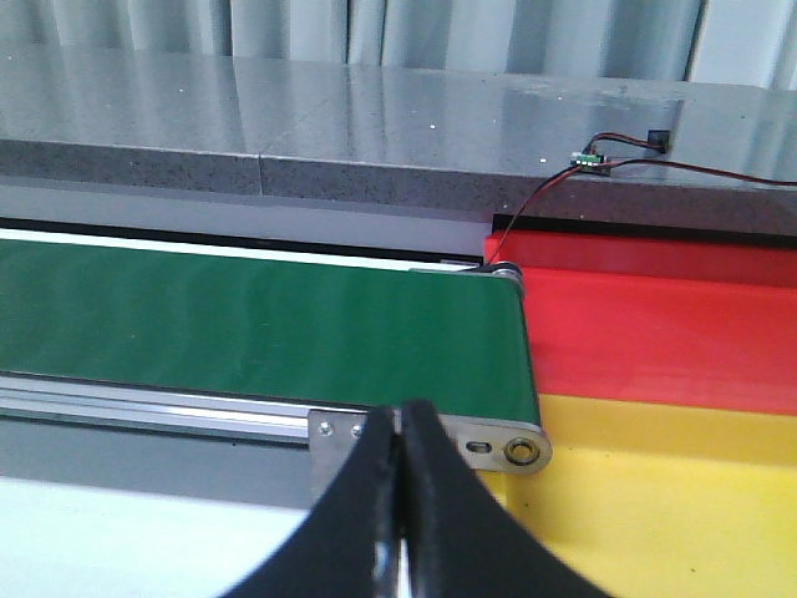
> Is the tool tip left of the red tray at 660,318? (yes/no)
yes
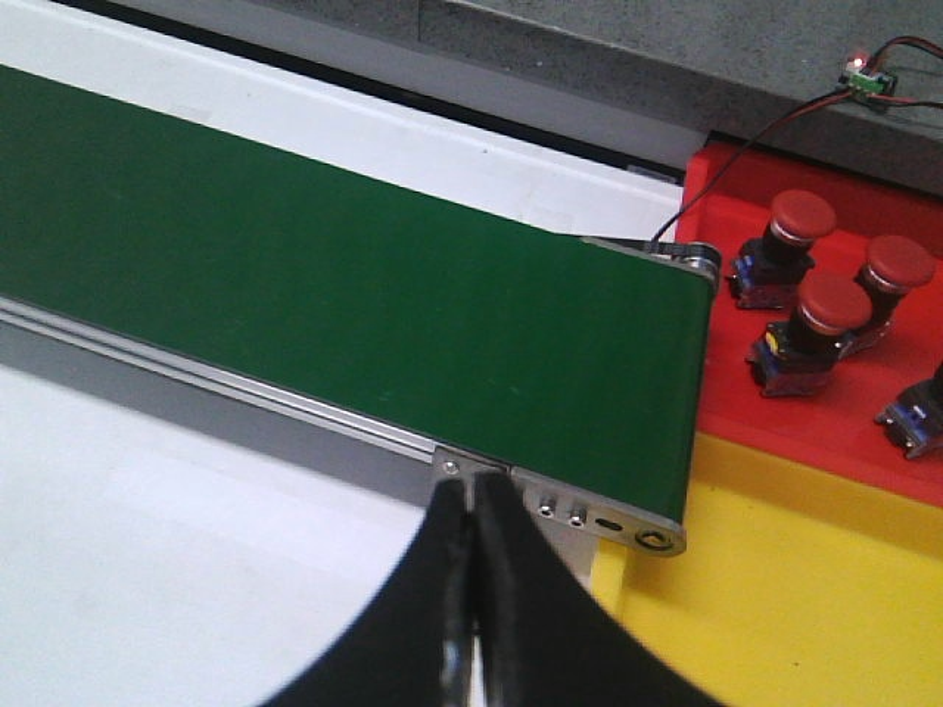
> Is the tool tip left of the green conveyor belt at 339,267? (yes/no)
no
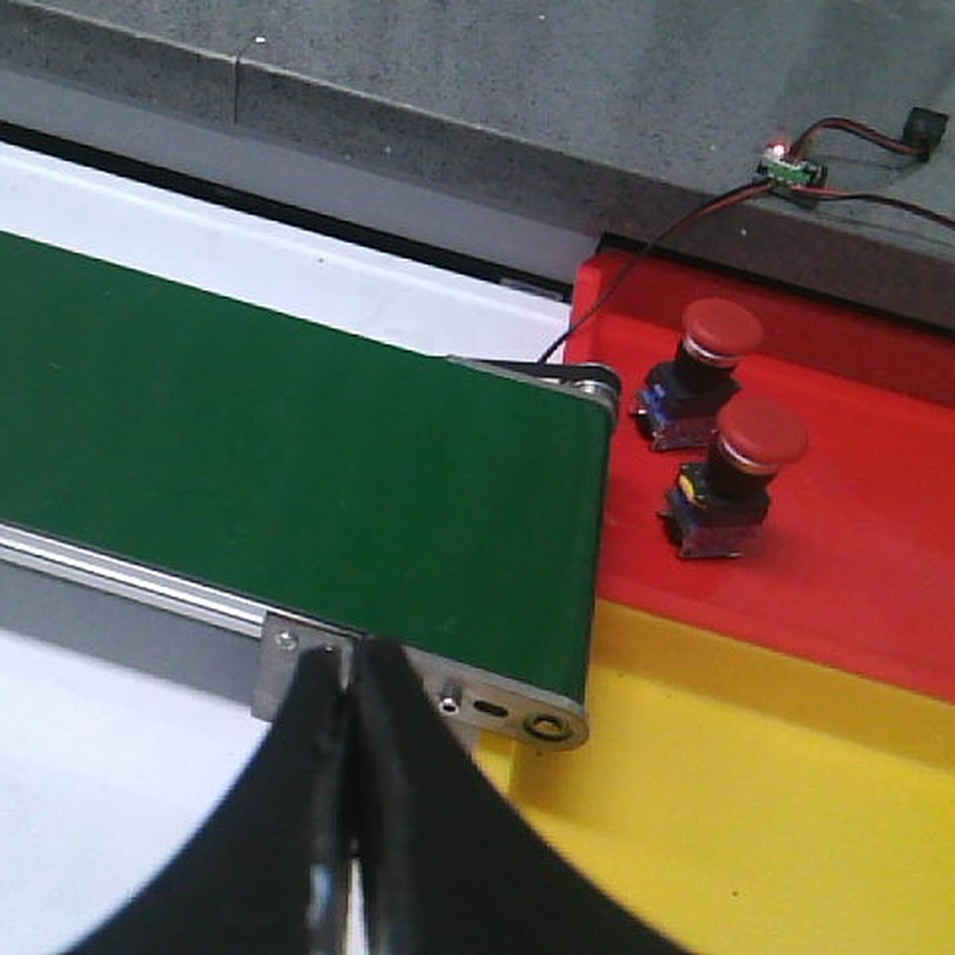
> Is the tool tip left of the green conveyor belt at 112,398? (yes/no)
no
